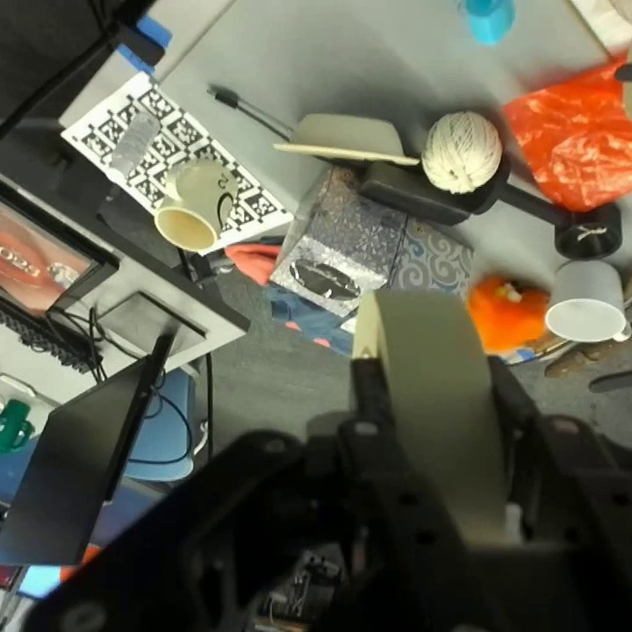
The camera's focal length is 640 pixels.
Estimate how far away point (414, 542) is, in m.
0.089
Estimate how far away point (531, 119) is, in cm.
63.5
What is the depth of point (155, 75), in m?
0.781
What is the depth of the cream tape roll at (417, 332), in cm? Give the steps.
Real span ≈ 6.7 cm
Opposite edges: (388, 291), (505, 525)
Span in pixels = √((505 − 388)² + (525 − 291)²) = 262 px
Distance from the camera = focal length × real span / span in pixels = 640 × 6.7 / 262 = 16.4 cm
